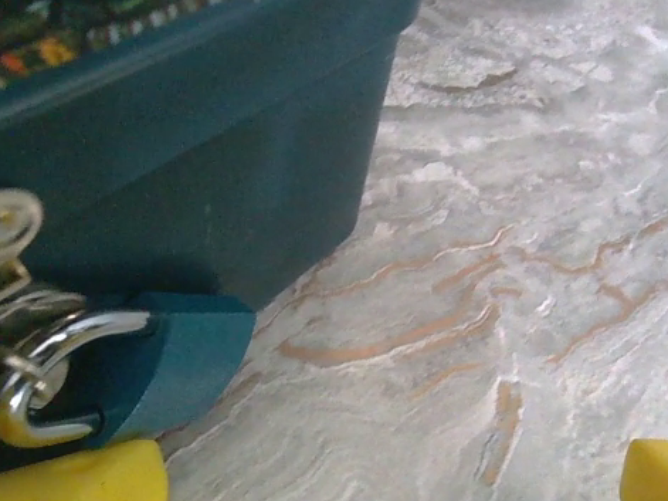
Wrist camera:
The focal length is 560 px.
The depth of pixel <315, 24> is 3.0 in.
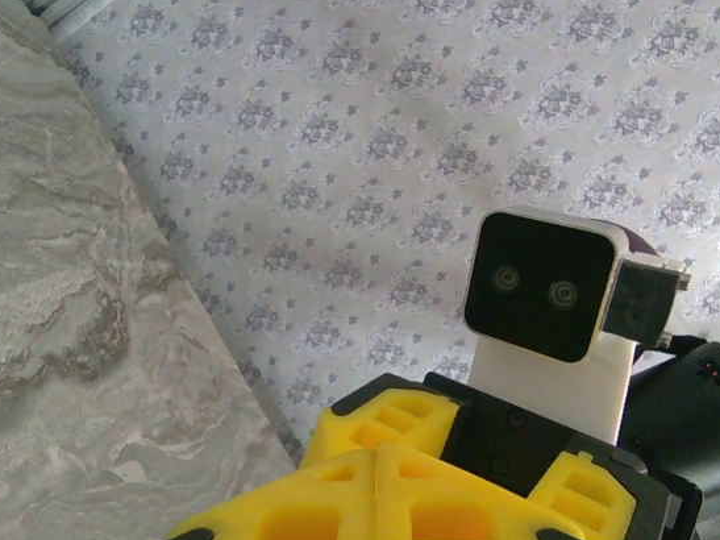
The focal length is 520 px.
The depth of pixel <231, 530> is 2.4 in.
